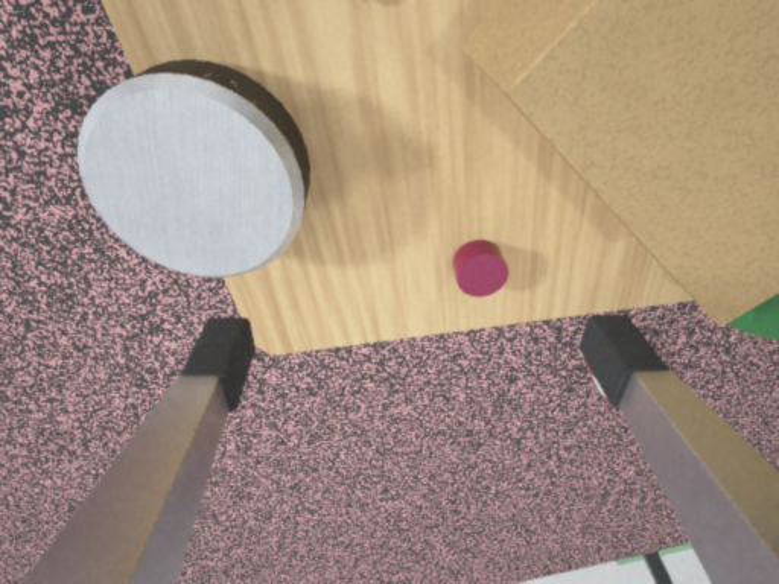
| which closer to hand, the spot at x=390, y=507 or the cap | The cap |
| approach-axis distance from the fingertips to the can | 9.1 cm |
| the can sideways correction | Left 7.6 cm |
